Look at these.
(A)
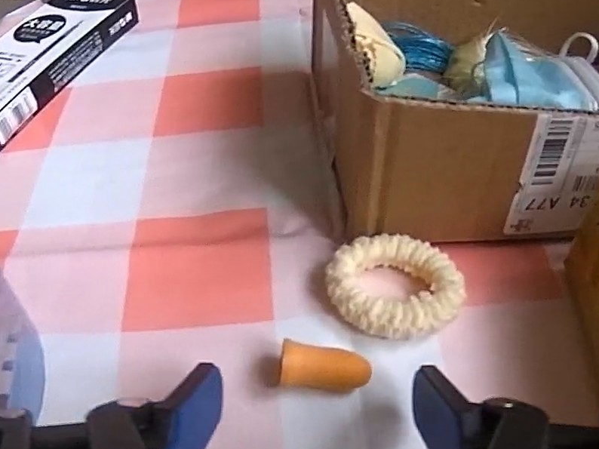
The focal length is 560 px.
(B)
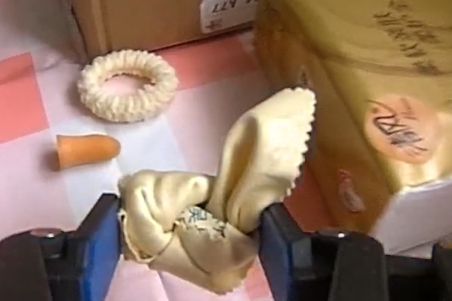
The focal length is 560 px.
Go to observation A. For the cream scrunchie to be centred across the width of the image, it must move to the left.
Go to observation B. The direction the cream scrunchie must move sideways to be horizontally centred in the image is right.
